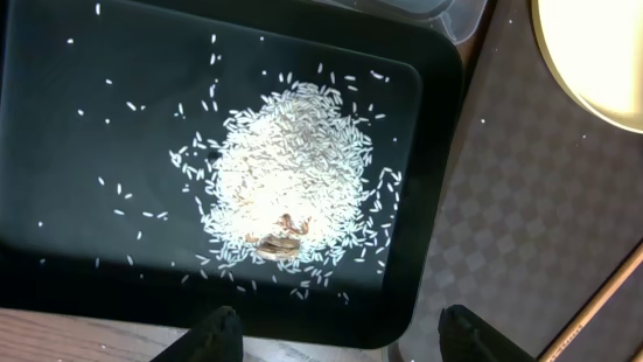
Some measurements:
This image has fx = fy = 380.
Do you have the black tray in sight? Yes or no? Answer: Yes.
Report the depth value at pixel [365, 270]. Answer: Roughly 0.256 m.
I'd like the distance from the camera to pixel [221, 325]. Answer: Roughly 0.082 m.
